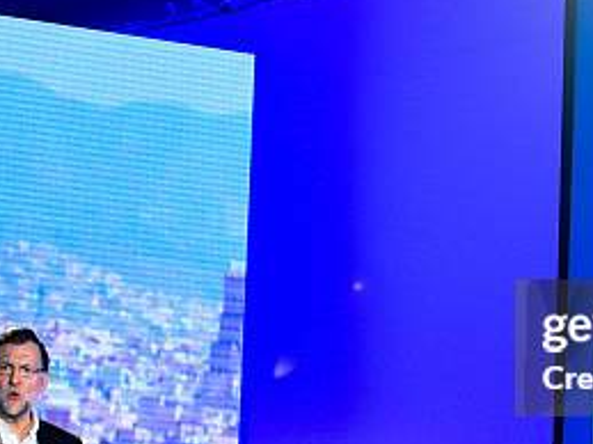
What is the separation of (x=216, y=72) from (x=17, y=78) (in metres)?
0.71

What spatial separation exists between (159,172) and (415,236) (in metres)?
0.99

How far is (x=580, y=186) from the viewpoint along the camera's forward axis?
21.2 ft

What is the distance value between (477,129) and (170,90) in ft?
3.98

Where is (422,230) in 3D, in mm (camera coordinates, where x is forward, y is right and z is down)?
(7130, 418, 27)

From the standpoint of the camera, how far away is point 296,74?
304 inches

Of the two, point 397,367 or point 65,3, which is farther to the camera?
point 65,3

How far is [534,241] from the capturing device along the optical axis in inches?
265

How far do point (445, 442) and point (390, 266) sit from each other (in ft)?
2.17

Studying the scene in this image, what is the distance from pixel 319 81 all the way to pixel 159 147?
2.01 feet

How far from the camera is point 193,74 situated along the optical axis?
25.0 ft

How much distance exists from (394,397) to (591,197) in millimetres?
1107

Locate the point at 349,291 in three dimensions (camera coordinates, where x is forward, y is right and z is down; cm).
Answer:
(736, 18, 24)

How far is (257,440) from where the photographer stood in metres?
7.62

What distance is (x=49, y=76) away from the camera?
24.6ft

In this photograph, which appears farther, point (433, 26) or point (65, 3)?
point (65, 3)

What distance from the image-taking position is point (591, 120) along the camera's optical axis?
6.46 m

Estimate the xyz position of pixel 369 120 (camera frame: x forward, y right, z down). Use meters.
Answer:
(7.39, 0.25, -0.35)

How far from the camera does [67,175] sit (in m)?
7.48

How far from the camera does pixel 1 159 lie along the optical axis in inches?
292
